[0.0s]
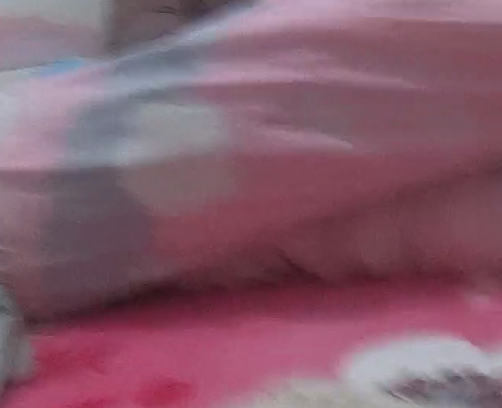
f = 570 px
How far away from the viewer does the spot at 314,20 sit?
The z-distance from the camera to the spot at 314,20 is 55cm.
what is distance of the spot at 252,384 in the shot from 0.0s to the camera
Measured from the camera, the spot at 252,384 in the shot from 0.0s is 52cm away.
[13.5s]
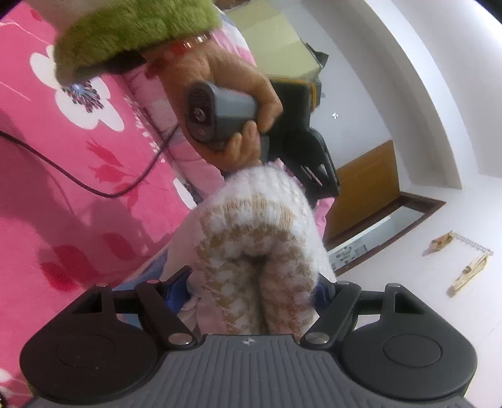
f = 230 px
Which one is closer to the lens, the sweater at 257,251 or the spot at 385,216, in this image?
Of the spot at 385,216 and the sweater at 257,251, the one nearer the lens is the sweater at 257,251.
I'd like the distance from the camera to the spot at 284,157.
From the viewpoint of this photo, the spot at 284,157 is 26cm away.
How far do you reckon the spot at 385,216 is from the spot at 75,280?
The segment joining the spot at 385,216 and the spot at 75,280 has a length of 309cm.
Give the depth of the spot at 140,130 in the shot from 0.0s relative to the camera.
The camera sees the spot at 140,130 in the shot from 0.0s at a depth of 60cm.
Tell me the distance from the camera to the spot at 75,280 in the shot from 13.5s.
The camera sees the spot at 75,280 in the shot from 13.5s at a depth of 17cm.
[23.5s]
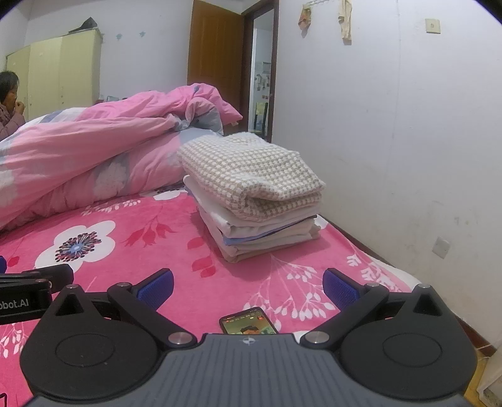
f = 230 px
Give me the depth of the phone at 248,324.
The camera sees the phone at 248,324 at a depth of 31cm.
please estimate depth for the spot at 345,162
In this image, the depth of the spot at 345,162 is roughly 150cm.
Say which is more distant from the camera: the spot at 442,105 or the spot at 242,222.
Of the pair the spot at 442,105 and the spot at 242,222, the one farther out is the spot at 442,105.
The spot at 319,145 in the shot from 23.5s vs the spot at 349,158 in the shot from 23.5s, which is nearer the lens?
Between the spot at 319,145 in the shot from 23.5s and the spot at 349,158 in the shot from 23.5s, the one more in the foreground is the spot at 349,158 in the shot from 23.5s.
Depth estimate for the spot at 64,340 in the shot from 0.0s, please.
The spot at 64,340 in the shot from 0.0s appears at a camera distance of 71cm.
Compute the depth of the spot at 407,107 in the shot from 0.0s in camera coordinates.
The spot at 407,107 in the shot from 0.0s has a depth from the camera of 50cm.
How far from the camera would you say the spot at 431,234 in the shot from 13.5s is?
The scene depth at the spot at 431,234 in the shot from 13.5s is 162cm.
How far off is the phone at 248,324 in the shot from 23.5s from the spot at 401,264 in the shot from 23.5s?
Straight-line distance, the spot at 401,264 in the shot from 23.5s to the phone at 248,324 in the shot from 23.5s: 124cm.
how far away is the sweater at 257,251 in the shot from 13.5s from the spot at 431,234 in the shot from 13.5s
The real-world distance between the spot at 431,234 in the shot from 13.5s and the sweater at 257,251 in the shot from 13.5s is approximately 215cm.
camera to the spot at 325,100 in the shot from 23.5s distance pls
The distance from the camera to the spot at 325,100 in the shot from 23.5s is 154cm.
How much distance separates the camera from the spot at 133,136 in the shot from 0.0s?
The z-distance from the camera to the spot at 133,136 in the shot from 0.0s is 60cm.
